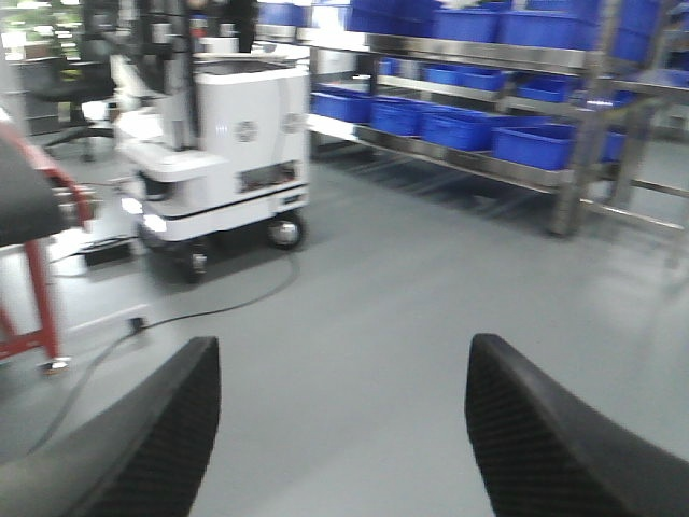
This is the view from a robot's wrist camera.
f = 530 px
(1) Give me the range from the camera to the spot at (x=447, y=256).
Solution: Roughly 2.51 meters
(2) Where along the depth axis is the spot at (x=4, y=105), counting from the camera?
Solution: Roughly 1.48 meters
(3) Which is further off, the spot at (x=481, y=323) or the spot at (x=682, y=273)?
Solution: The spot at (x=682, y=273)
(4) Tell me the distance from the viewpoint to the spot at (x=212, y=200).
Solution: Roughly 2.18 meters
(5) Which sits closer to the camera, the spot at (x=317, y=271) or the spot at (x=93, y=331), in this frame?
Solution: The spot at (x=93, y=331)
